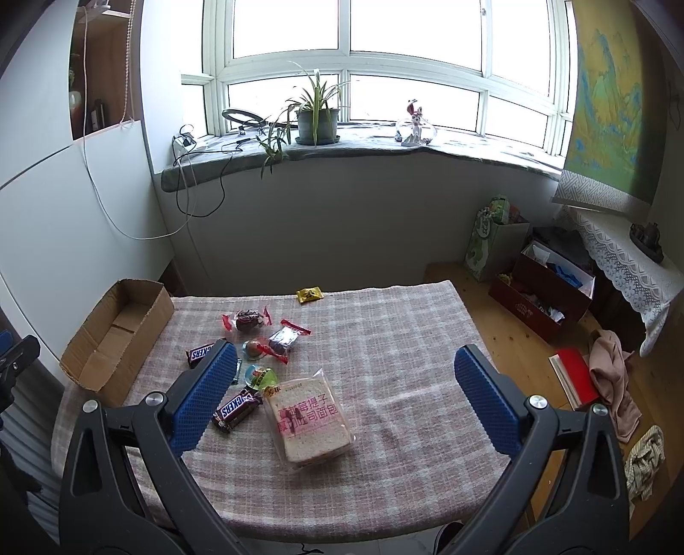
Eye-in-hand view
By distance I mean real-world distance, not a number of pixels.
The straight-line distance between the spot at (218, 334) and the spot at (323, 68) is 54.4 in.
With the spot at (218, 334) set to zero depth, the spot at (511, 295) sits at 13.0 in.
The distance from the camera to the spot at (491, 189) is 31.8 in.
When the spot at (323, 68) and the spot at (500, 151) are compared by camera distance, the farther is the spot at (323, 68).
